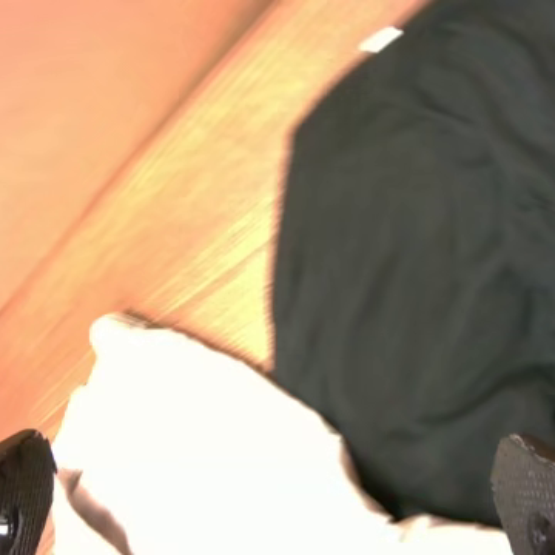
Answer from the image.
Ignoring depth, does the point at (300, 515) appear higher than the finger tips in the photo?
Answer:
No
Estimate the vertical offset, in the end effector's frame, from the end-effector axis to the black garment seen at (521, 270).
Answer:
Down by 5.4 cm
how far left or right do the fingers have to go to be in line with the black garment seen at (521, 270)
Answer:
Right by 15.2 cm
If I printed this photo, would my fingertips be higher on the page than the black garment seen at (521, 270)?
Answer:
No
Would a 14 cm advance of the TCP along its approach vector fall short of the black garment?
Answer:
Yes
